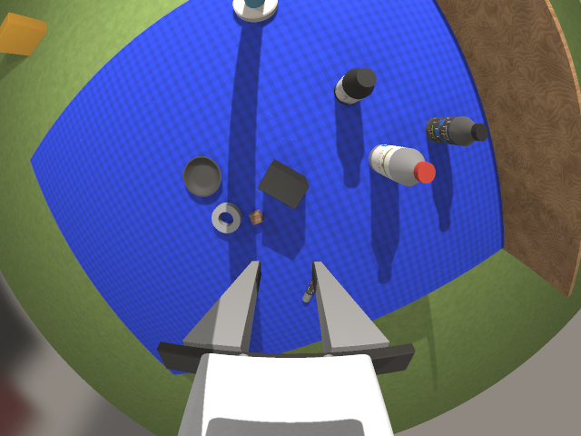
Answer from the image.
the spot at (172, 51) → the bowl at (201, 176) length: 0.285 metres
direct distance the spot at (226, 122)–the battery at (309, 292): 0.413 metres
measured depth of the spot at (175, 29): 0.373 metres
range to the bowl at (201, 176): 0.477 metres
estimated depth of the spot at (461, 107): 0.423 metres
